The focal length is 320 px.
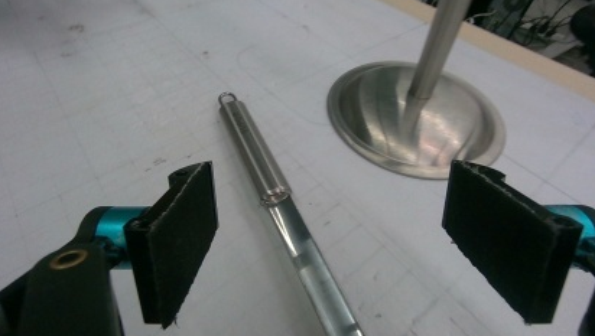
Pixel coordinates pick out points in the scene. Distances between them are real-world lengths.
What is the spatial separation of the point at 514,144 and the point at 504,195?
0.702ft

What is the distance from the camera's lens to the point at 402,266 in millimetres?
182

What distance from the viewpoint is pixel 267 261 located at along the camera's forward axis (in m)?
0.181

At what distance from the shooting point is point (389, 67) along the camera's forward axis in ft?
1.000

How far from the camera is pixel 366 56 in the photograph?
1.060ft

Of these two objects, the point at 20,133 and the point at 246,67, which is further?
the point at 246,67

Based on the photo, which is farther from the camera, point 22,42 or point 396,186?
point 22,42

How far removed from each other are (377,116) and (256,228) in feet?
0.448

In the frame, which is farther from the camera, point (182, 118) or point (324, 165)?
point (182, 118)

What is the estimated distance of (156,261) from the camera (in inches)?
2.56

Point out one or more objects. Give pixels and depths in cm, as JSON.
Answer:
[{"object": "spatula", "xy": [280, 196], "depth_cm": 18.7}]

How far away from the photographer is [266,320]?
161 millimetres

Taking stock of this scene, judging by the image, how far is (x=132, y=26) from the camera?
1.150 feet

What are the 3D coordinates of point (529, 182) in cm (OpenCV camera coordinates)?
(16.6, 1.0, 22.4)

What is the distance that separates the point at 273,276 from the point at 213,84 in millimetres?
188

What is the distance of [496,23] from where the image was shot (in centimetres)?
141.6

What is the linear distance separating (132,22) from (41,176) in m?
0.224

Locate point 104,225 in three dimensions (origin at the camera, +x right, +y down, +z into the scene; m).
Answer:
(-0.045, 0.014, 0.073)
